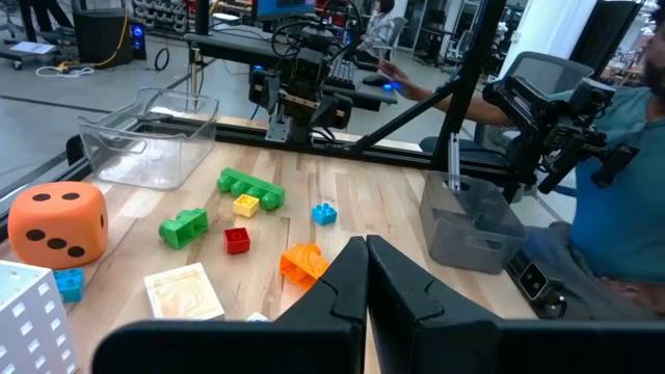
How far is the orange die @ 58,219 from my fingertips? ~418 mm.
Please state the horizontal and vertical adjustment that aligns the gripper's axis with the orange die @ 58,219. Left by 323 mm / down by 104 mm.
